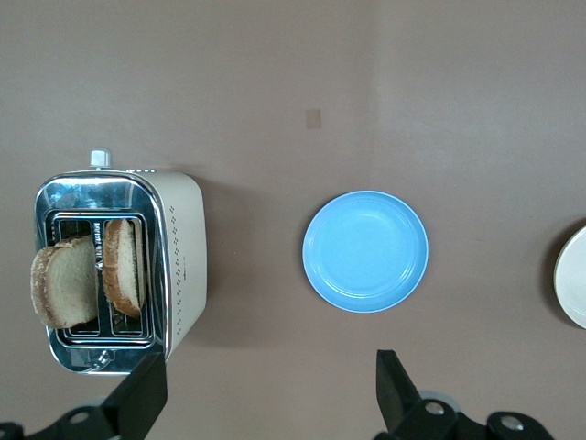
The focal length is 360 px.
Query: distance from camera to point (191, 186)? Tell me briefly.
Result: Point (191, 186) sits about 20.8 inches away.
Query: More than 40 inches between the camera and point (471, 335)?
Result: no
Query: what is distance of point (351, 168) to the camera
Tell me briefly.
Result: Somewhere near 22.2 inches.
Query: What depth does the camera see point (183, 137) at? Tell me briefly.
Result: 22.2 inches.
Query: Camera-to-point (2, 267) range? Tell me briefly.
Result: Close to 23.7 inches.
